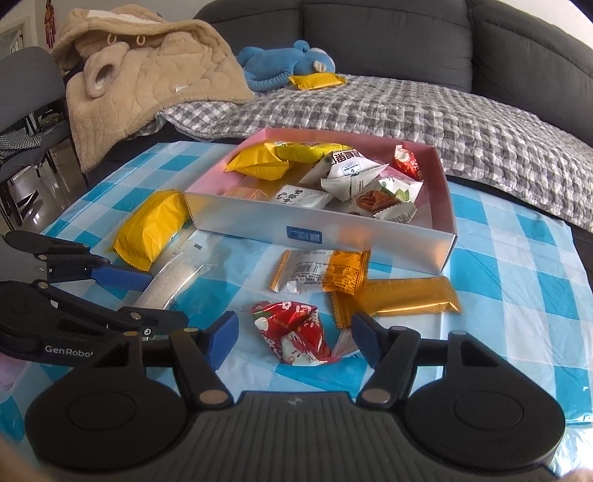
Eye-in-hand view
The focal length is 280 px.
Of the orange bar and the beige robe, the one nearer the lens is the orange bar.
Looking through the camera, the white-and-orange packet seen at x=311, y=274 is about 0.207 meters away.
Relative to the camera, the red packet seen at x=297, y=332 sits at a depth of 0.156 meters.
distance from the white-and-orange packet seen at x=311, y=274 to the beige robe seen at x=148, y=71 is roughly 0.784 meters
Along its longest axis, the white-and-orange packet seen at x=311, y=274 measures 0.074 meters.
